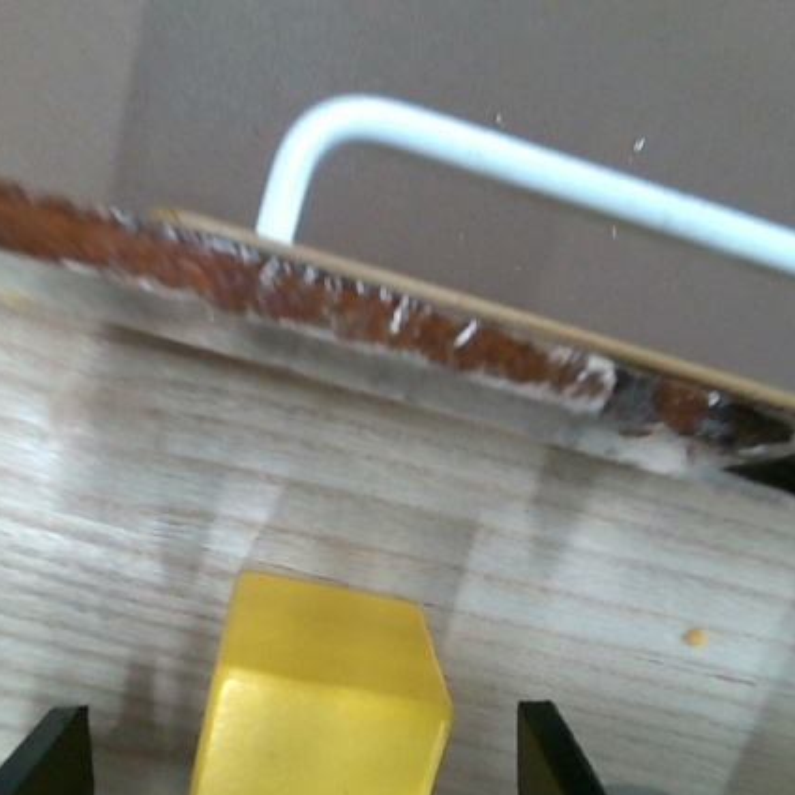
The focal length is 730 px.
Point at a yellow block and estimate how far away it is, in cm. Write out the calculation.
Location: (330, 707)
Endpoints: (206, 716), (438, 762)
Size in the image = √((438 − 206)² + (762 − 716)²) = 237 px
Physical size ≈ 4.7 cm
Depth = focal length × physical size ÷ size in the image = 730 × 4.7 ÷ 237 = 14.5 cm
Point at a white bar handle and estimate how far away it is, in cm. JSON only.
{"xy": [355, 117], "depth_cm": 13.6}
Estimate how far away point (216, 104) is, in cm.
26.6
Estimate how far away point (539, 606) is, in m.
0.196
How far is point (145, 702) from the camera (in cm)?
19.6
